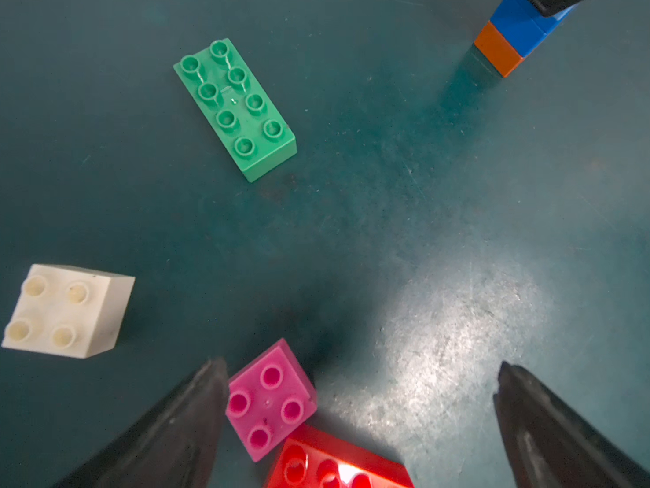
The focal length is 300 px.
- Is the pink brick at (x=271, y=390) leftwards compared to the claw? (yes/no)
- Yes.
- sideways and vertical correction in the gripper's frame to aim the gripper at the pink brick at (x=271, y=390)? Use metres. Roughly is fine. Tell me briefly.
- Shift 0.04 metres to the left and 0.03 metres down.
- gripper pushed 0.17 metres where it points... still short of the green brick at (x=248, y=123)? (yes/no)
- No.
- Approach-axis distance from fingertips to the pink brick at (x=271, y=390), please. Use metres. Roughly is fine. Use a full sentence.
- In the pointing direction, the distance still to close between the jaws and the pink brick at (x=271, y=390) is 0.02 metres.
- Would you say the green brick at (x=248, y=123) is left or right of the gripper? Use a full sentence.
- From the hand's current position, the green brick at (x=248, y=123) is to the left.
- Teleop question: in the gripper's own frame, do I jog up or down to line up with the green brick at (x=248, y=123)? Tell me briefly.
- The gripper should go up.
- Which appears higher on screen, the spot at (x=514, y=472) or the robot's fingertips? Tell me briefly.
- The robot's fingertips are higher in the image.
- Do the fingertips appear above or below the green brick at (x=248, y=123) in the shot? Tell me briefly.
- The fingertips appear below the green brick at (x=248, y=123) in the shot.
